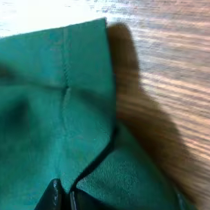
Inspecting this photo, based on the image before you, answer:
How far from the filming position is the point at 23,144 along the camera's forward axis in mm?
117

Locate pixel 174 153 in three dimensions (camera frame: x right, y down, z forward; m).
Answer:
(0.031, 0.022, 0.107)

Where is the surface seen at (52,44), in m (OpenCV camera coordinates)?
(-0.028, -0.032, 0.115)

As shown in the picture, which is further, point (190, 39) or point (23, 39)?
point (23, 39)

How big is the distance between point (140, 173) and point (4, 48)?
9.7cm

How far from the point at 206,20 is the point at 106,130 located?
61 millimetres

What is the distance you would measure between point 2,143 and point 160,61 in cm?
9.2

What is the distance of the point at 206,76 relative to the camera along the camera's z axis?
99 millimetres

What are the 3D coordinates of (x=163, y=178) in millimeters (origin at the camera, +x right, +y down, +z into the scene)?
(25, 32, 103)

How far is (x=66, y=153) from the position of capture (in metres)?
0.10

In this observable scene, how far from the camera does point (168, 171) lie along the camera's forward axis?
4.29 inches

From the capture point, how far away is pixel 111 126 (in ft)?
0.35

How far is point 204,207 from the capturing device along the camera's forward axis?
10.4 centimetres

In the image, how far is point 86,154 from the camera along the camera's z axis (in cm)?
10.1

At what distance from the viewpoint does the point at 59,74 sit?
115 millimetres

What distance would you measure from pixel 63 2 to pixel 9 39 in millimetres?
36

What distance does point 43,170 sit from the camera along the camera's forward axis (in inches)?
4.49

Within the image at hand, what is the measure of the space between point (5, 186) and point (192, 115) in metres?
0.10

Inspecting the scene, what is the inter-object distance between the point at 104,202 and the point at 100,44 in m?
0.07
